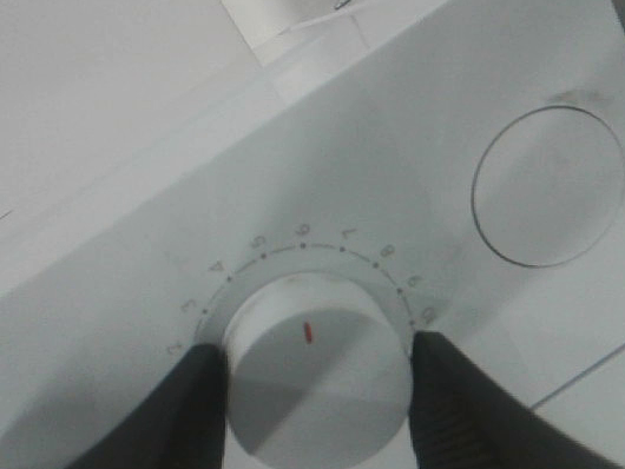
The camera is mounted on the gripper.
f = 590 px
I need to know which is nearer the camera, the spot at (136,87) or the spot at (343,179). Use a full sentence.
Of the spot at (136,87) and the spot at (343,179), the lower depth value goes to the spot at (343,179).
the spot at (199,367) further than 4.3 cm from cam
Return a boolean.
true
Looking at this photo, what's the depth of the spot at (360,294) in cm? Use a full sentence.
The depth of the spot at (360,294) is 11.8 cm.
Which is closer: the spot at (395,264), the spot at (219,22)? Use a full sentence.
Looking at the spot at (395,264) and the spot at (219,22), what sits nearer the lens is the spot at (395,264).
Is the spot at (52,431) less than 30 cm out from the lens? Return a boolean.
true
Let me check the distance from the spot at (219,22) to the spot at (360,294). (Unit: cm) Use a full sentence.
The actual distance between the spot at (219,22) and the spot at (360,294) is close to 54.4 cm.
